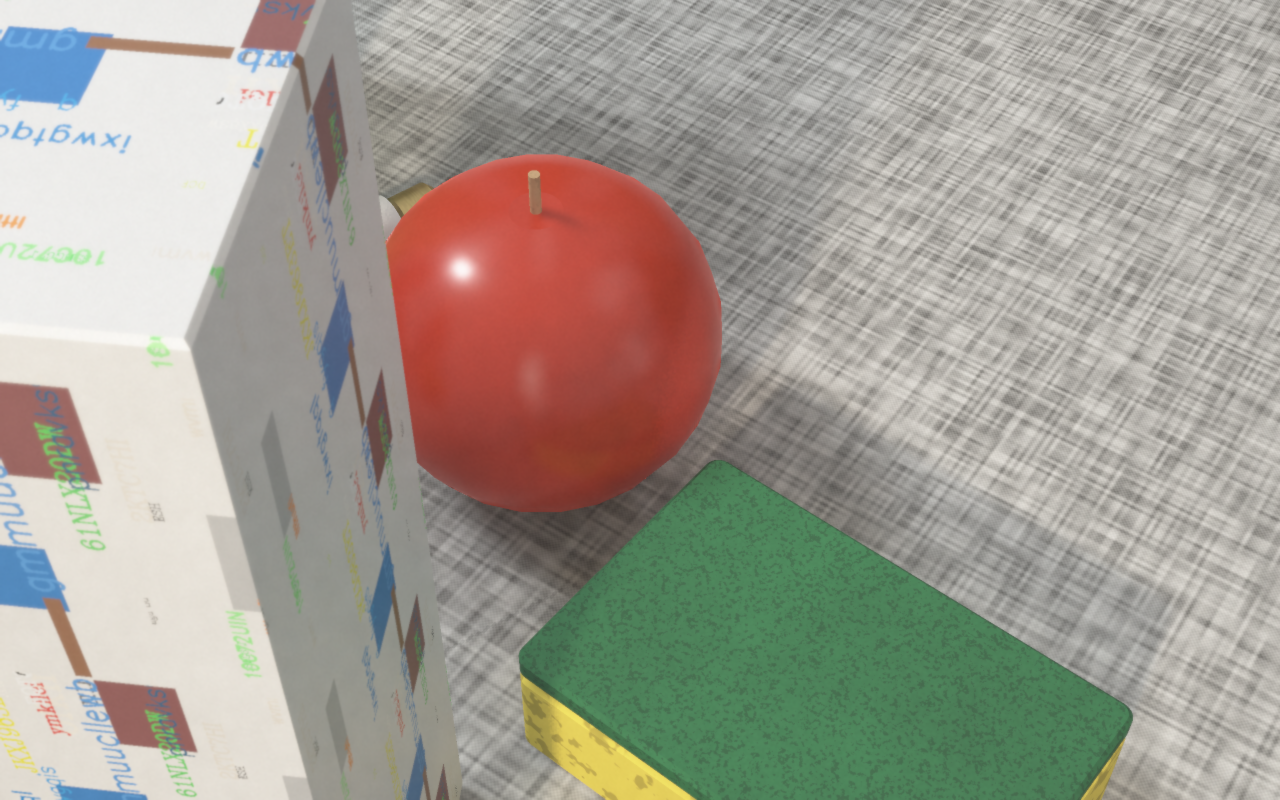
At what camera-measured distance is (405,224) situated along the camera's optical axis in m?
0.393

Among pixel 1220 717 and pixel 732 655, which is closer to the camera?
pixel 732 655

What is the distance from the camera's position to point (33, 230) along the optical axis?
0.612 feet

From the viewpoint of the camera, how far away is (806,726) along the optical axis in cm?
34.6

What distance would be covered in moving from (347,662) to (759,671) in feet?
0.387

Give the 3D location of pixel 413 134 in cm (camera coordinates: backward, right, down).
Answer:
(-51.1, -6.4, -7.5)

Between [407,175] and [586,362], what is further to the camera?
[407,175]

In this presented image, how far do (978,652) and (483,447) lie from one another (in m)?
0.110

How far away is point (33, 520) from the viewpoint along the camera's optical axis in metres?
0.202

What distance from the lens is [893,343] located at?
1.502 ft

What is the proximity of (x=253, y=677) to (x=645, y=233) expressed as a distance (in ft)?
0.599

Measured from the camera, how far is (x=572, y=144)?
20.01 inches

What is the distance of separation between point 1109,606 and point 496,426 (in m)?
0.145

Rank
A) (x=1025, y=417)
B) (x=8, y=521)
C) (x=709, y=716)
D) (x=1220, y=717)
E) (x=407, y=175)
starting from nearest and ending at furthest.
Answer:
1. (x=8, y=521)
2. (x=709, y=716)
3. (x=1220, y=717)
4. (x=1025, y=417)
5. (x=407, y=175)

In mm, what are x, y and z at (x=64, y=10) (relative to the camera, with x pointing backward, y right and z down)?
(-211, -68, -46)

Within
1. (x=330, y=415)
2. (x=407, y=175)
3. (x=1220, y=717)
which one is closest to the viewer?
(x=330, y=415)

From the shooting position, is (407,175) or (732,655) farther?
(407,175)

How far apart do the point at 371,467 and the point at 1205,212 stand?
0.306 meters

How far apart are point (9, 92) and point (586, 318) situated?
0.179m

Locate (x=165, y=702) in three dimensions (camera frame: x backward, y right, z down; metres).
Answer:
(-0.229, -0.060, 0.039)

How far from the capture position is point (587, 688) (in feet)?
1.154

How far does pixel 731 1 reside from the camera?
552 millimetres

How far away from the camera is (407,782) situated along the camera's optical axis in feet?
1.024
